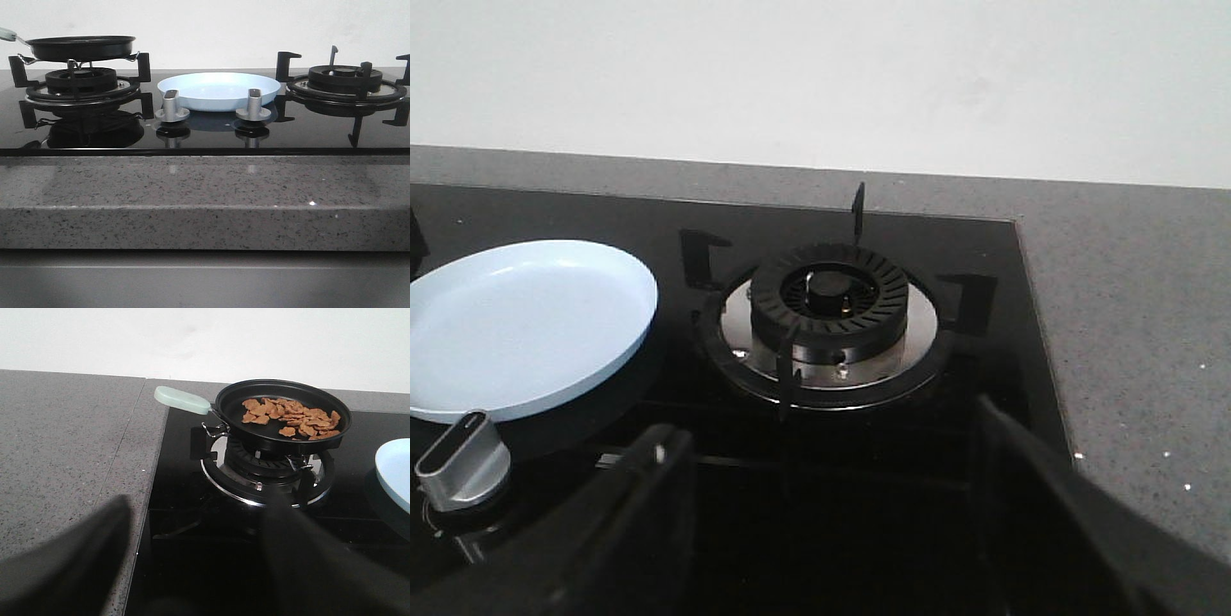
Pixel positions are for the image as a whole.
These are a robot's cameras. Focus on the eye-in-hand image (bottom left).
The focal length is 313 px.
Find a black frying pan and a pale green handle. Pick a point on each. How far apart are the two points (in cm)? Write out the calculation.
Black frying pan: at (282, 420), depth ≈ 39.8 cm
Pale green handle: at (183, 401), depth ≈ 33.5 cm
Difference in the image plane ≈ 12.2 cm
Depth difference = 39.8 - 33.5 = 6.3 cm
Straight-line distance = √(difference in the image plane² + depth difference²) = √(12.2² + 6.3²) = 13.7 cm
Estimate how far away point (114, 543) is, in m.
0.102
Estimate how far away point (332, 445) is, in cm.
34.1
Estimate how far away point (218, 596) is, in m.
0.279
